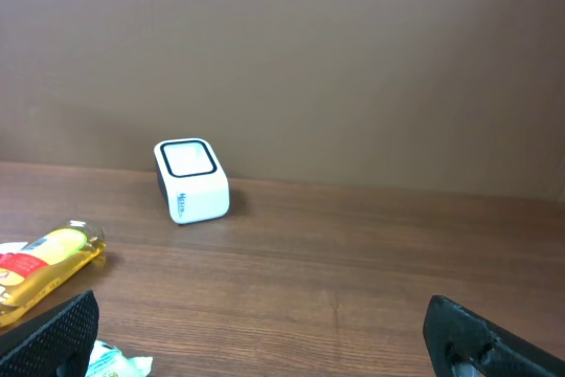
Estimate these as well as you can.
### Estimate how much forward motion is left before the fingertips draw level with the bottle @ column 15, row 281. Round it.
around 17 centimeters

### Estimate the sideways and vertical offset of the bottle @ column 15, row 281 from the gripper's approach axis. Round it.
22 centimeters left and 13 centimeters down

